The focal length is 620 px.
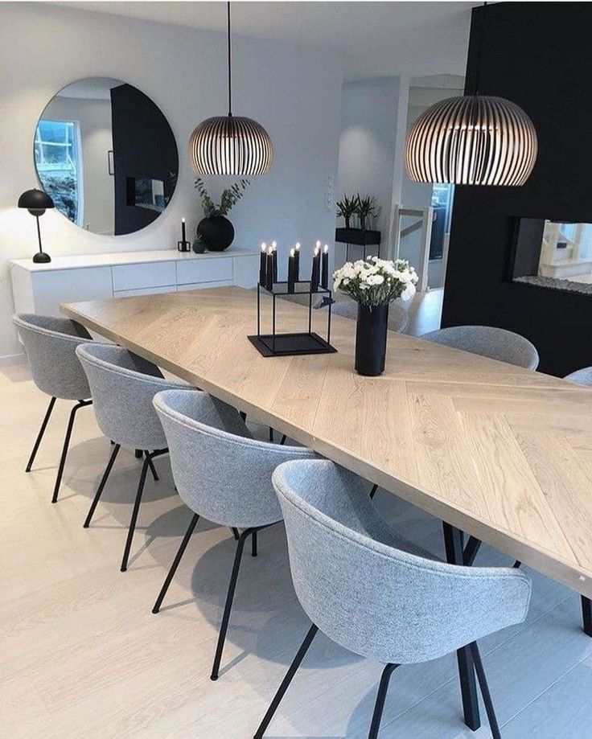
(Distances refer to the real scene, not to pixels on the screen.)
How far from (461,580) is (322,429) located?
632 millimetres

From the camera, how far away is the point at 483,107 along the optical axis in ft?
6.46

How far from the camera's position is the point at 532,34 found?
12.9 ft

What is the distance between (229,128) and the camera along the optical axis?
9.46ft

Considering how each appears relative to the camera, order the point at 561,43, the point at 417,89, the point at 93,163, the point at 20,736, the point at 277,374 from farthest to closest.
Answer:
the point at 417,89 → the point at 93,163 → the point at 561,43 → the point at 277,374 → the point at 20,736

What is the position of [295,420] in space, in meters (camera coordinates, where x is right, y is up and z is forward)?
(0.00, -0.15, 1.81)

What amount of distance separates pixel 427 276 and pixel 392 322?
15.6 ft

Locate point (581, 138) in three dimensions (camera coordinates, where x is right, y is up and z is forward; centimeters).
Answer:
(175, 141, 380)

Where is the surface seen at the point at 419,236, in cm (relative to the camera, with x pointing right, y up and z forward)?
(153, 166, 771)

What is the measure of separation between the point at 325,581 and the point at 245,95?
4916mm

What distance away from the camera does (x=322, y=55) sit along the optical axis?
5715 millimetres

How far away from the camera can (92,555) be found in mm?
2387

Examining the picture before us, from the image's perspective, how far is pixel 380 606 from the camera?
4.12 ft

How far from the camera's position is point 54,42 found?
14.1 ft

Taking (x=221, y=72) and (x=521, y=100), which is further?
(x=221, y=72)

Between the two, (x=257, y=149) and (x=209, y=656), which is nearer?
(x=209, y=656)

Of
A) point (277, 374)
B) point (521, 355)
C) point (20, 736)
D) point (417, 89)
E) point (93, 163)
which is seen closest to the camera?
point (20, 736)

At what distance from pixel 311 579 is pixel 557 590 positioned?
1.34m

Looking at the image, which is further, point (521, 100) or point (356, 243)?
point (356, 243)

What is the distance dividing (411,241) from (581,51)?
4.09 m

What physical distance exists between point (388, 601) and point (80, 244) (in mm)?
4189

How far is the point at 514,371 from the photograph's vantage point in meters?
2.32

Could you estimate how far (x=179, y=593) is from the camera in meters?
2.20
